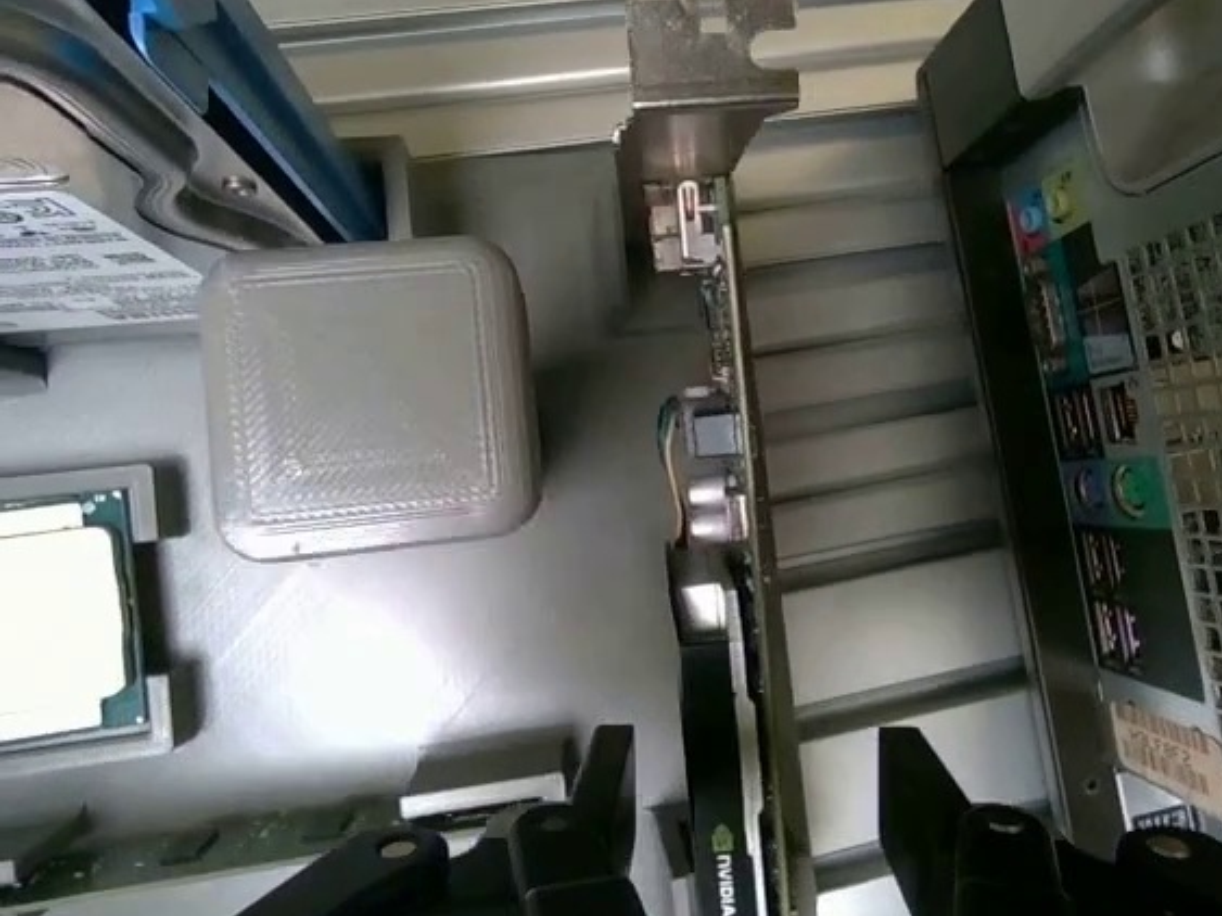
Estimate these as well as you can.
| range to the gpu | 14.7 cm |
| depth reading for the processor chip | 18.4 cm |
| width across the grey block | 2.9 cm |
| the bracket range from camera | 9.5 cm |
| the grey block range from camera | 7.8 cm |
